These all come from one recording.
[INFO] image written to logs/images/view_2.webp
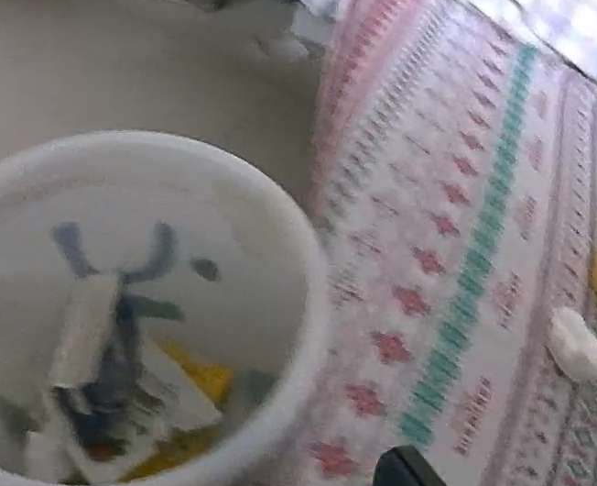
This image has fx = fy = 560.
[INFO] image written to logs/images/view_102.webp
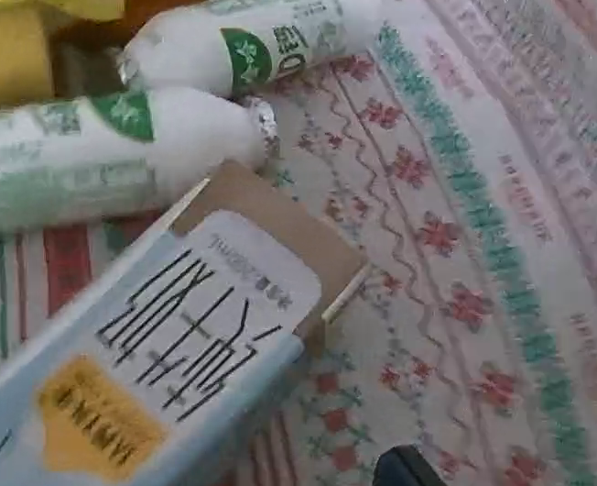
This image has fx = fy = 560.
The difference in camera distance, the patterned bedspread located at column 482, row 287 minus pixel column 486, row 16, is -0.09 m.
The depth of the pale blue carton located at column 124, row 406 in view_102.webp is 0.11 m.
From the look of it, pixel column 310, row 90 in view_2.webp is 0.85 m from the camera.
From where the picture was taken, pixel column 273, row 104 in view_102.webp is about 0.21 m away.
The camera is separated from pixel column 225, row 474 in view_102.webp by 0.14 m.
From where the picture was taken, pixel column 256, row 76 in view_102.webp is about 0.19 m away.
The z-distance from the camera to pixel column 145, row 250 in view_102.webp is 0.13 m.
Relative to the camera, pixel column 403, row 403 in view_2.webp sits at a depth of 0.22 m.
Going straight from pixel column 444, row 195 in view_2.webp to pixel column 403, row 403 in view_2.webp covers 0.13 m.
